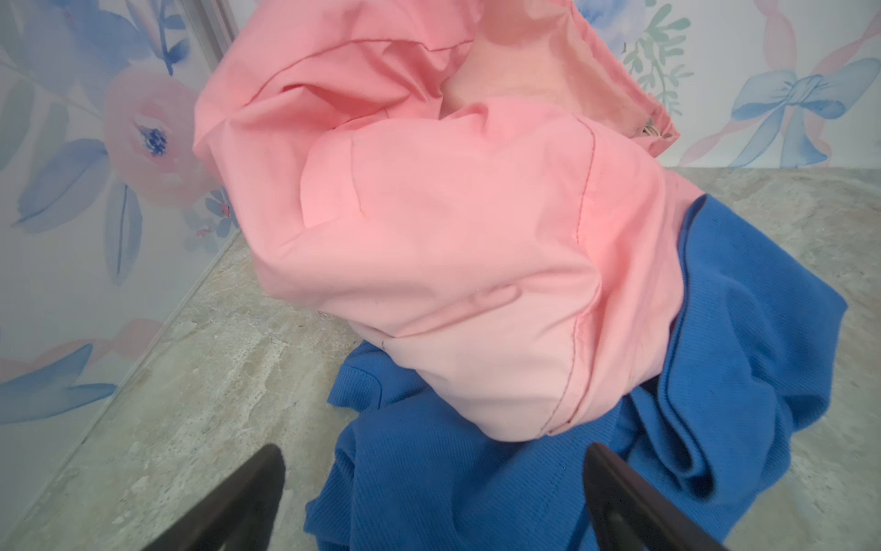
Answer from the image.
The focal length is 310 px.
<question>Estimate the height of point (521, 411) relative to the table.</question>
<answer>5.6 cm</answer>
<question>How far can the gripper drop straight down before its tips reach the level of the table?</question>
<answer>9.8 cm</answer>
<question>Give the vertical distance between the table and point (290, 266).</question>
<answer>10.2 cm</answer>
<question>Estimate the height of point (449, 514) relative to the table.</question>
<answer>2.9 cm</answer>
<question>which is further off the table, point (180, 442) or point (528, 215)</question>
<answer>Point (528, 215)</answer>
